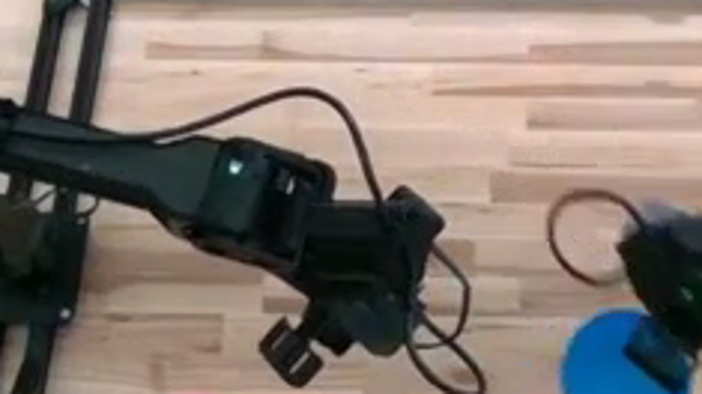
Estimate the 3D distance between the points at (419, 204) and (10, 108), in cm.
31.5
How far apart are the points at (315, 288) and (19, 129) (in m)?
0.238
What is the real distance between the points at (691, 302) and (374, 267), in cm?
28.1
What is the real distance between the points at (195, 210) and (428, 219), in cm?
21.4
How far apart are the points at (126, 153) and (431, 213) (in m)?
0.249
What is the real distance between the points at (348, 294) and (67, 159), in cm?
22.9
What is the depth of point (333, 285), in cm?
72.5
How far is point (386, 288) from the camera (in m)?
0.724
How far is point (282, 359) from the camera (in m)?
0.759
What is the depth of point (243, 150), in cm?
63.7
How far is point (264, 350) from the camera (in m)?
0.770
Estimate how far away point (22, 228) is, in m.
0.900
